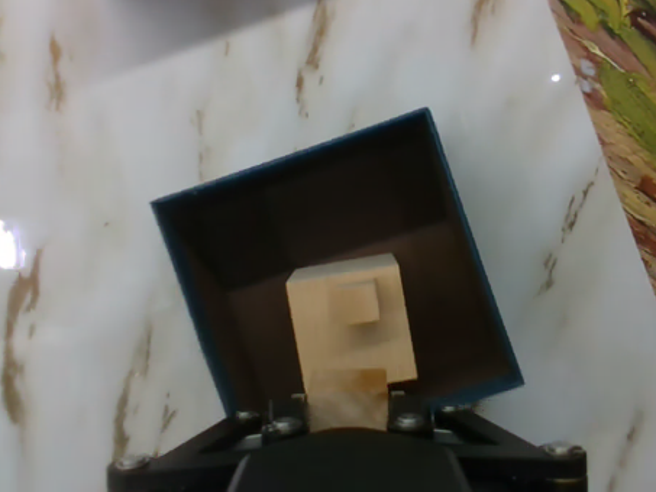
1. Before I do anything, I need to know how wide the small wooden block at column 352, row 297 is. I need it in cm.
2.4 centimeters
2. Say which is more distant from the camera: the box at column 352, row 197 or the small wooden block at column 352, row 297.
the box
